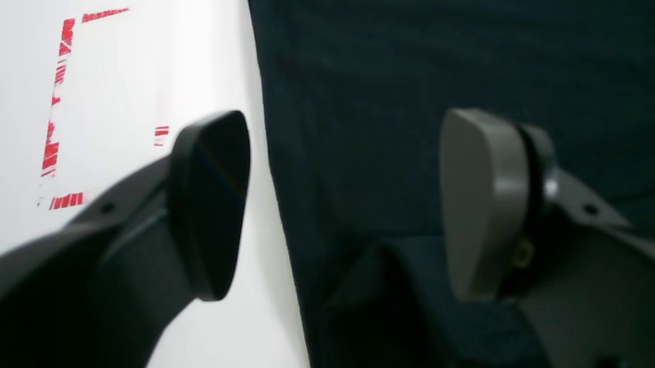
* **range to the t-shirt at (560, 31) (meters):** 0.245
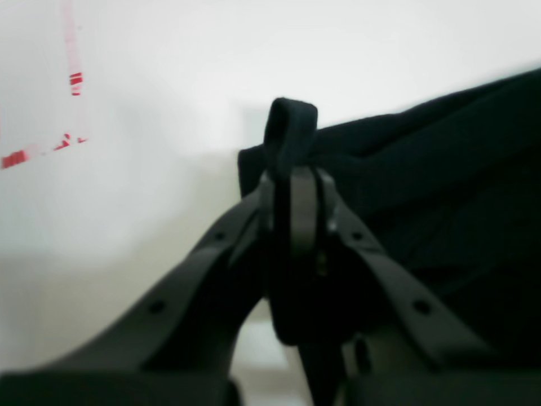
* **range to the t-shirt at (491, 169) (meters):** 0.110
